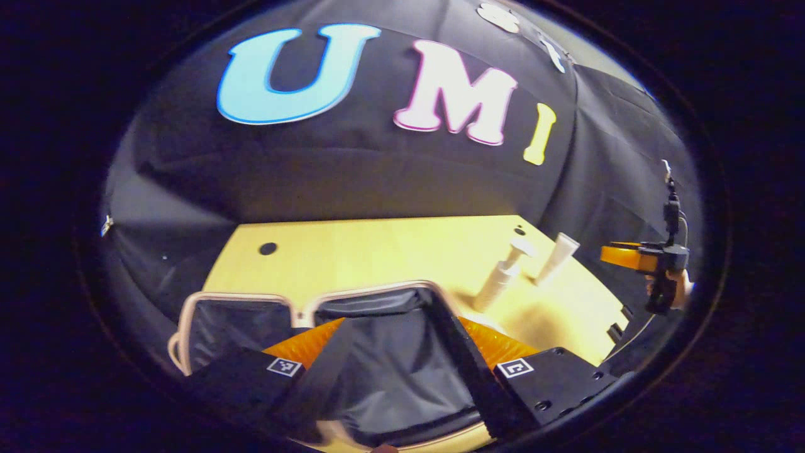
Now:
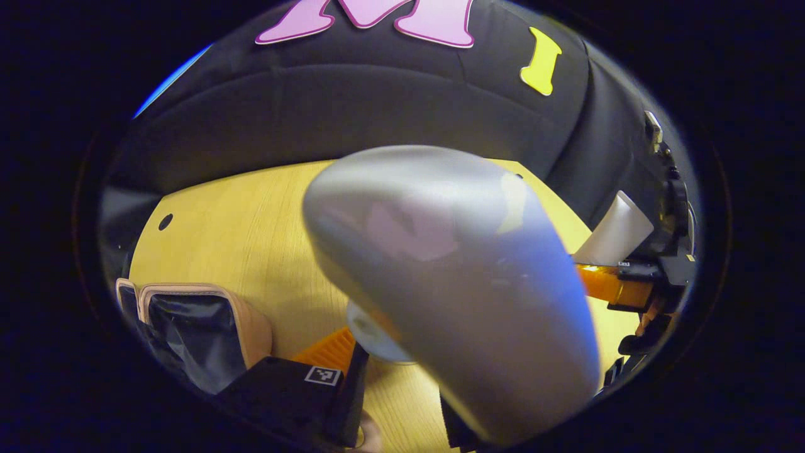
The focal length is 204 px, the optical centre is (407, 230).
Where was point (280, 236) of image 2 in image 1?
[403, 266]
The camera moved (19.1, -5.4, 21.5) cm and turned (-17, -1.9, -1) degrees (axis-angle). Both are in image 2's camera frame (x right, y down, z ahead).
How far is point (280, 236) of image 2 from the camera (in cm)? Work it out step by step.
Same point in image 1: (403, 266)
Lens distortion: too large to triangulate
Depth by eye: about 25.8 cm
